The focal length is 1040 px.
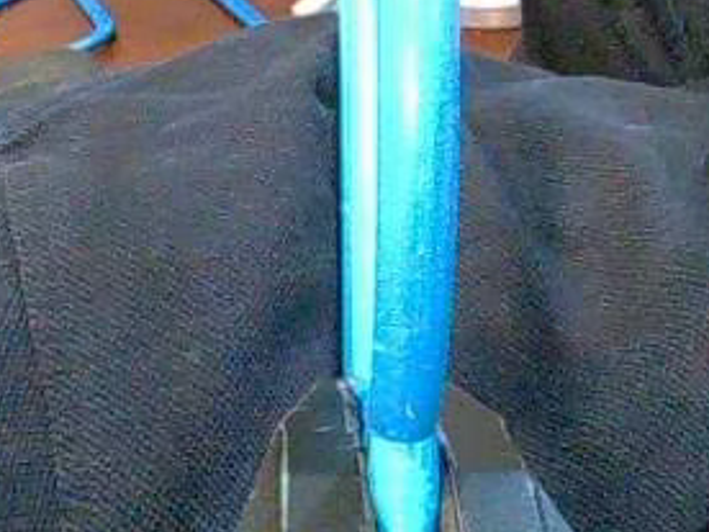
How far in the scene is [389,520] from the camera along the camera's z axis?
0.082 m

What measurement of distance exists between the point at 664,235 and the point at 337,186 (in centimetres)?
4.9

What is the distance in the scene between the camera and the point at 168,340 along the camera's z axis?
0.444ft

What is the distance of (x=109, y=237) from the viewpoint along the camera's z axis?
0.145 meters

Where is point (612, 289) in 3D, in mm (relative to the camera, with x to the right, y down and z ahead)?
(37, 3, 153)

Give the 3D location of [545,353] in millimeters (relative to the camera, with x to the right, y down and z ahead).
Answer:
(27, 12, 149)

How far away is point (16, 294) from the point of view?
0.454ft

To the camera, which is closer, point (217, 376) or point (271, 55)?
point (217, 376)

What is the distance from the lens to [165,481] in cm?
12.4

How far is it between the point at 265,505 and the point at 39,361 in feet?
0.192

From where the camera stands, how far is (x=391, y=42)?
8.1 centimetres

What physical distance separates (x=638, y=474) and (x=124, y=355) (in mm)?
69

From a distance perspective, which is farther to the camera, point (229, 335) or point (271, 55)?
point (271, 55)

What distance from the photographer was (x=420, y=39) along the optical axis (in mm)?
80

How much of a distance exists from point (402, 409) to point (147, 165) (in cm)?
8.6

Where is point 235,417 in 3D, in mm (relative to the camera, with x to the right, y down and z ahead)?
(-15, 19, 131)

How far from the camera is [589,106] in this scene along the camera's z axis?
7.19 inches

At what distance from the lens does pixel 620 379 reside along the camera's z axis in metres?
0.144

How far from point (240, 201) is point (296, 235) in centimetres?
1.0

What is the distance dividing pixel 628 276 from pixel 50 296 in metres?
0.083
